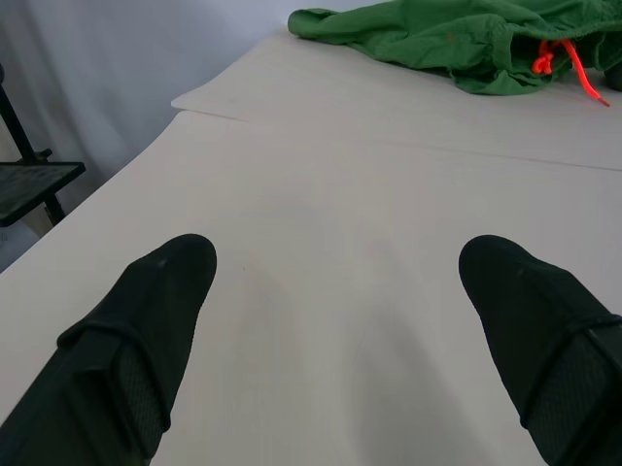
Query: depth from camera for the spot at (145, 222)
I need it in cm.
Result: About 20.9 cm
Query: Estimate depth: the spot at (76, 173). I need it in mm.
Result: About 769 mm
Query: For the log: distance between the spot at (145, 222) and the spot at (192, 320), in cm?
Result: About 14.0 cm
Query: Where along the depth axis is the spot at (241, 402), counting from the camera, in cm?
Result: About 12.4 cm
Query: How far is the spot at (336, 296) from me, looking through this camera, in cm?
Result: About 16.8 cm
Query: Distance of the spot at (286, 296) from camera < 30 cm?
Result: Yes
